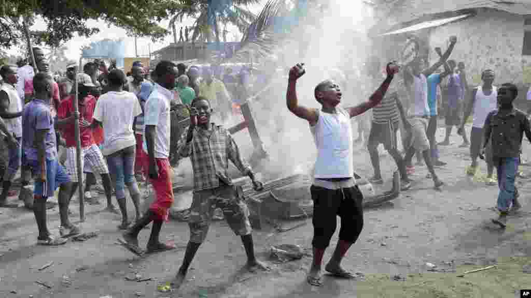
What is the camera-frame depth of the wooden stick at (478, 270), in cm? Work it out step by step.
Edge pixels: (456, 276), (495, 265)
Physical size across the line of sight ~ 35.7 cm
Size in pixels = sqrt((495 - 456)**2 + (276 - 265)**2) = 41 px
Focal length ~ 490 px
Depth = focal length * physical size / size in pixels = 490 * 35.7 / 41 = 426.7 cm
